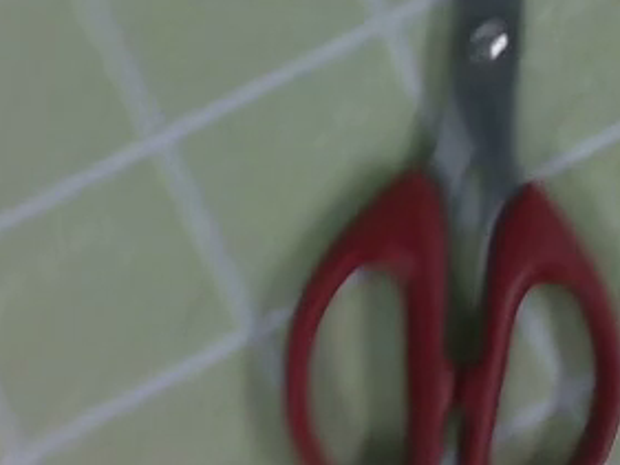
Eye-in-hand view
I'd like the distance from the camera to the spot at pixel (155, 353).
The spot at pixel (155, 353) has a depth from the camera of 0.251 metres.
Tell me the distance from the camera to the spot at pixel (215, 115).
The range from the camera to the spot at pixel (215, 115) is 0.252 metres.
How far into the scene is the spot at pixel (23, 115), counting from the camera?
From the viewpoint of this photo, the spot at pixel (23, 115) is 0.248 metres away.
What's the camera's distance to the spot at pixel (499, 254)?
From the viewpoint of this photo, the spot at pixel (499, 254) is 0.251 metres away.
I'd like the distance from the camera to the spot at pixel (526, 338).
Measured from the camera, the spot at pixel (526, 338) is 0.258 metres away.
